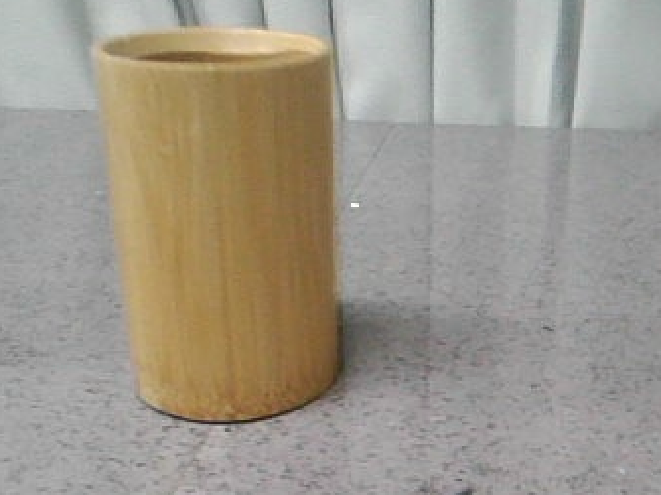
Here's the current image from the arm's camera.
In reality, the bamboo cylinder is 3.0 in wide.
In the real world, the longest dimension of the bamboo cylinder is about 5.8 in.
